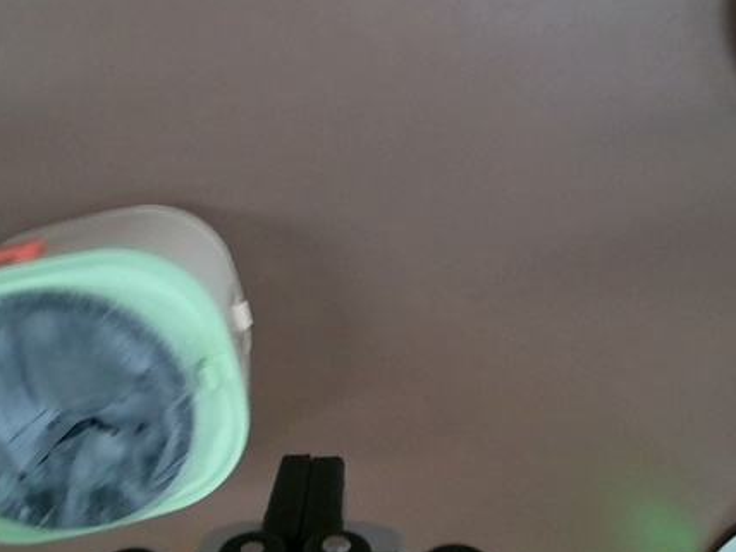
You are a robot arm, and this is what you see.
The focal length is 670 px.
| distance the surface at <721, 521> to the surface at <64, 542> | 0.607m |
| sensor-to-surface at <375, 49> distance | 0.472m |
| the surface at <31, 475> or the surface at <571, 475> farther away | the surface at <571, 475> |
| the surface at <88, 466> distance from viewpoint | 0.349m |
